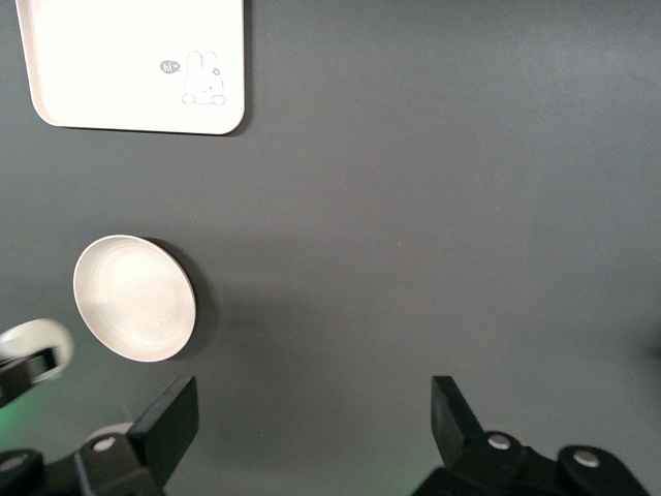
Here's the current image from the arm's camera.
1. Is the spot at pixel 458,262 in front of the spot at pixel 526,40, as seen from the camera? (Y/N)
N
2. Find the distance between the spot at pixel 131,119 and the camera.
It's about 52.9cm away.
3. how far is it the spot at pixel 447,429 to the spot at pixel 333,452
Just about 55.3cm.
